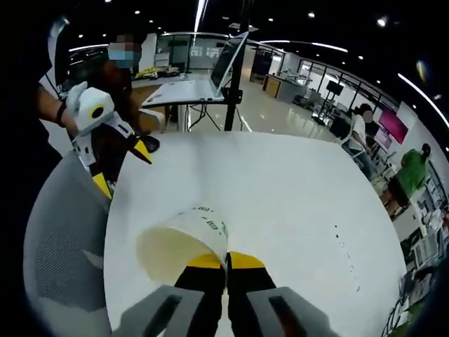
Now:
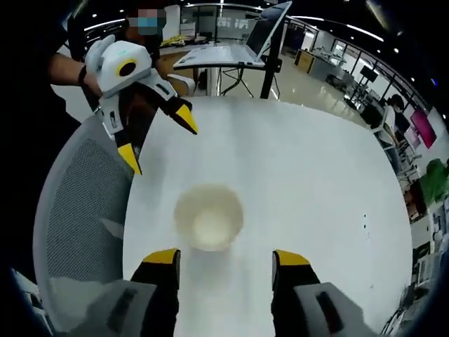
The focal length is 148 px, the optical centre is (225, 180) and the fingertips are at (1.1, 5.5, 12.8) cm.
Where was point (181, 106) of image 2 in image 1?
[137, 142]
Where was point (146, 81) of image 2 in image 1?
[111, 122]
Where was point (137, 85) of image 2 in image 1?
[104, 125]
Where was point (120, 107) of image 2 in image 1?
[92, 143]
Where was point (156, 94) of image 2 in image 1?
[118, 133]
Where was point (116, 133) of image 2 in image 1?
[90, 165]
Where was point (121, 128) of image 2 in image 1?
[94, 161]
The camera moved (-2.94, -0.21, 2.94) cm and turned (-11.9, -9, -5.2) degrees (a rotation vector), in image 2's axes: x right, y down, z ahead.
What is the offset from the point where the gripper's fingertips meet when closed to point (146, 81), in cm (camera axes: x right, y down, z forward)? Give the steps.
Match in image 1: (111, 122)
Lens distortion: too large to triangulate
Depth ≈ 15.8 cm
Right of the camera ≈ -11.4 cm
Down from the camera ≈ -14.5 cm
Offset = (right, down, depth) - fingertips = (-11.4, -14.5, 15.8) - (1.1, 5.5, 12.8) = (-12.5, -20.0, 3.0) cm
Is that point where the fingertips would close? no
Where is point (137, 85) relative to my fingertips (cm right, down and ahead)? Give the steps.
Match in image 1: (104, 125)
Lens distortion: too large to triangulate
Depth ≈ 15.7 cm
Right of the camera ≈ -13.0 cm
Down from the camera ≈ -14.2 cm
Offset = (right, down, depth) - fingertips = (-13.0, -14.2, 15.7) - (1.1, 5.5, 12.8) = (-14.1, -19.7, 2.9) cm
Is that point where the fingertips would close? no
